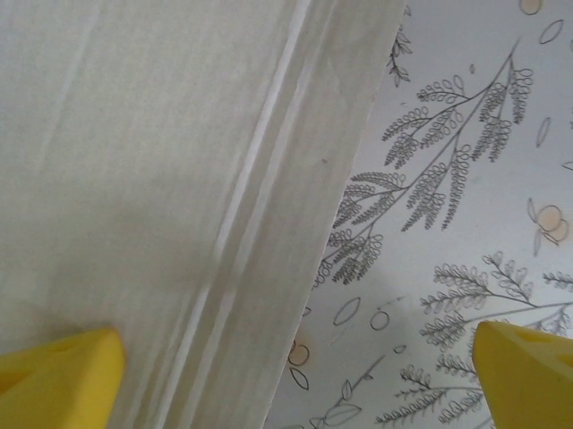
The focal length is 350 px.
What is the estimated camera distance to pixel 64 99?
9.7 centimetres

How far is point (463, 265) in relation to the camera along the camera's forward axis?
0.115m

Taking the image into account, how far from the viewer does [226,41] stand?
0.103m

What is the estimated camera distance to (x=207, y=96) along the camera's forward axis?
0.102m

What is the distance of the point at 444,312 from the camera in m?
0.114

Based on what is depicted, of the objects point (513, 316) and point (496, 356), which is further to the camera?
point (513, 316)

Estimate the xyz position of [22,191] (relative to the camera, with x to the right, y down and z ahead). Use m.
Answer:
(-0.074, -0.006, 0.096)

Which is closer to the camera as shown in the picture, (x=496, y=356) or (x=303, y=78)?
(x=496, y=356)

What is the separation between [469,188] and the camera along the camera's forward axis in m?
0.114

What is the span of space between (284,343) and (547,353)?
0.066 m

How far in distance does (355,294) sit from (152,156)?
0.074 m

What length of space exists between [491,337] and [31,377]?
0.335 feet

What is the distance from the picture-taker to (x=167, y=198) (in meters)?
0.101

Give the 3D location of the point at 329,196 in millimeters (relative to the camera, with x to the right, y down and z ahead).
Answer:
(12, -6, 108)

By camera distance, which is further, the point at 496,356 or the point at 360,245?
the point at 360,245

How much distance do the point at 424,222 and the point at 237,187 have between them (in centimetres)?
6.1

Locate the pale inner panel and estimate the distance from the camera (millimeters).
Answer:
(135, 179), 100 millimeters

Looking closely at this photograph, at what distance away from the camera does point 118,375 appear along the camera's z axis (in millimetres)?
93
